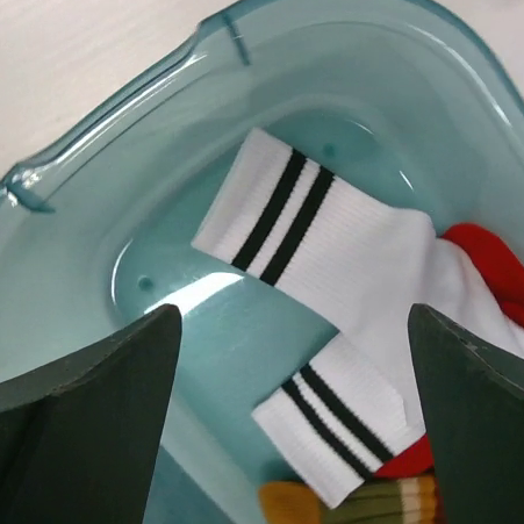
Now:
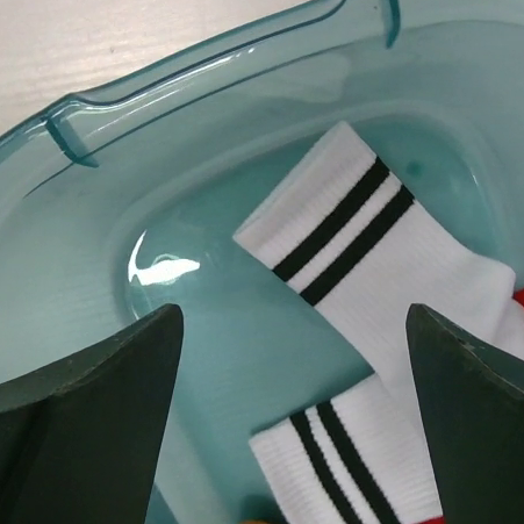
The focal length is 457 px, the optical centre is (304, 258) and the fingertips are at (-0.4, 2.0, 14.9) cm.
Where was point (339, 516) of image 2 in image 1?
[342, 460]
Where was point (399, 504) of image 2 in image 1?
[387, 437]
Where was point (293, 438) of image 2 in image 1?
[288, 403]
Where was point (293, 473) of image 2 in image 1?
[295, 433]
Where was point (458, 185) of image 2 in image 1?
[370, 154]
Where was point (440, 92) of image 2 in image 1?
[328, 81]
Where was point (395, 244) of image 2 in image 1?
[328, 217]
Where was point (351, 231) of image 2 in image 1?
[288, 216]
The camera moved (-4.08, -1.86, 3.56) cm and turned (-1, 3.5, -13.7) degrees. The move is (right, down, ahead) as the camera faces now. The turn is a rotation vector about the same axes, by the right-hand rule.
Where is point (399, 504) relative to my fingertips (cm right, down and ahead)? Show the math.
Match in image 1: (387, 437)
Lens distortion: small
Without the rotation = (387, 437) rotated by (1, -3.5, 13.7) degrees = (315, 438)
Disparity in x = 315 − 399 = -84 px
Pixels from centre = 315 − 304 = 11 px
Depth = (focal length × move right − pixels from centre × move ahead) / disparity = (457 × (-4.08) − 11 × 3.56) / (-84) = (-1864.56 − 39.16) / (-84) = -1903.72 / (-84) = 22.7 cm
Right of the camera = (x − centre x) × depth / focal length = (399 − 304) × 22.7 / 457 = 4.7 cm
Down from the camera = (y − centre y) × depth / focal length = (504 − 258) × 22.7 / 457 = 12.2 cm
Offset = (right, down, depth) − fingertips = (4.7, 12.2, 22.7) − (-0.4, 2.0, 14.9) = (5.1, 10.2, 7.8) cm
Between the fingers? no
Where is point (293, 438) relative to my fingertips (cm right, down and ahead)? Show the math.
Match in image 1: (288, 403)
Lens distortion: small
Without the rotation = (288, 403) rotated by (1, -3.5, 13.7) degrees = (227, 384)
Disparity in x = 227 − 293 = -66 px
Pixels from centre = 227 − 304 = -77 px
Depth = (focal length × move right − pixels from centre × move ahead) / disparity = (457 × (-4.08) − (-77) × 3.56) / (-66) = (-1864.56 − (-274.12)) / (-66) = -1590.44 / (-66) = 24.1 cm
Right of the camera = (x − centre x) × depth / focal length = (293 − 304) × 24.1 / 457 = -0.6 cm
Down from the camera = (y − centre y) × depth / focal length = (438 − 258) × 24.1 / 457 = 9.5 cm
Offset = (right, down, depth) − fingertips = (-0.6, 9.5, 24.1) − (-0.4, 2.0, 14.9) = (-0.2, 7.5, 9.2) cm
Between the fingers? no
